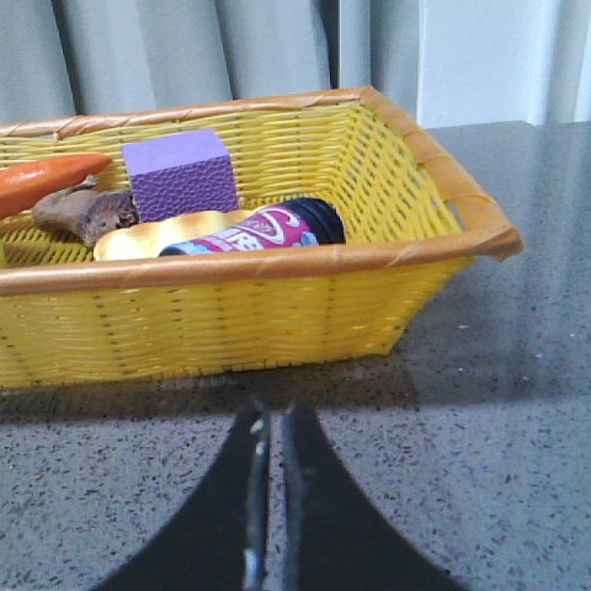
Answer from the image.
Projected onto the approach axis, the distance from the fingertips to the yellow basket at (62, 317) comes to 4.0 in.
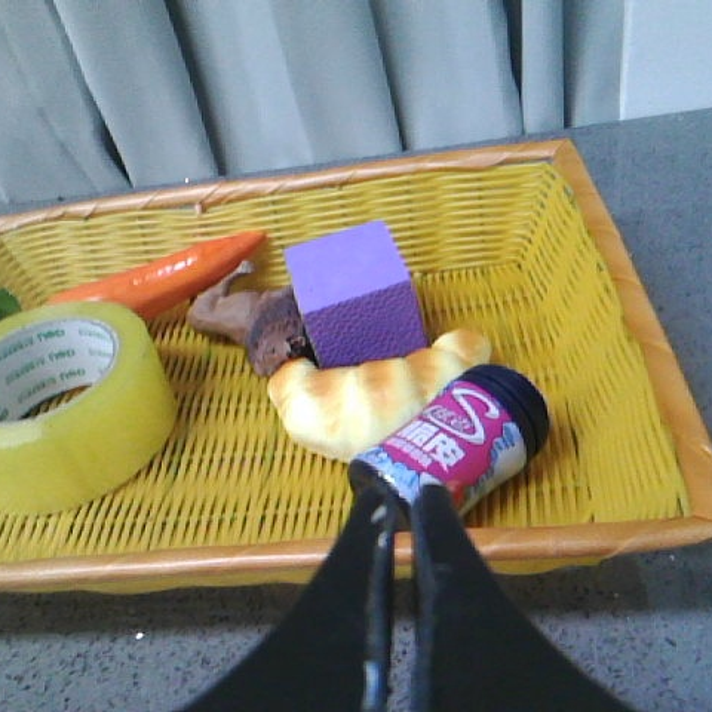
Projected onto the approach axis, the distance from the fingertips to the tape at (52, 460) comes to 8.0 in.
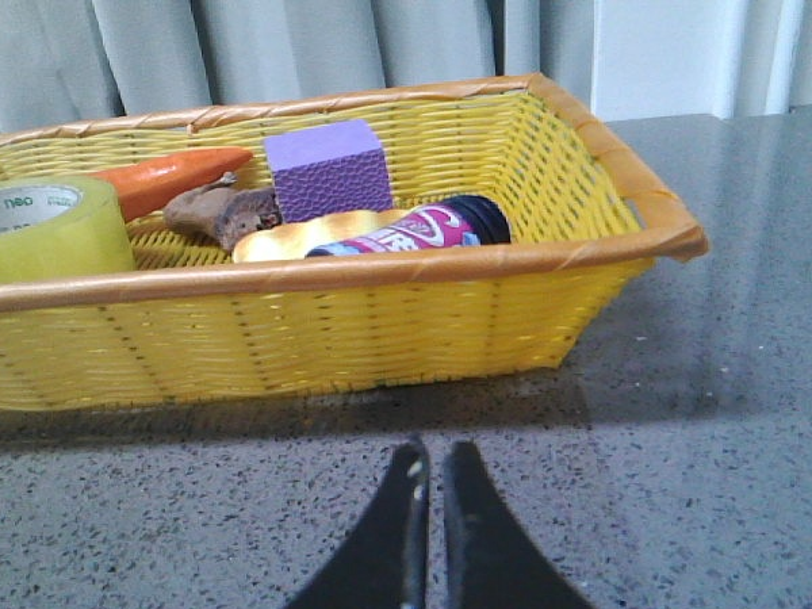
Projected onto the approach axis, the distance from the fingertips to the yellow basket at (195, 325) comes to 4.0 in.
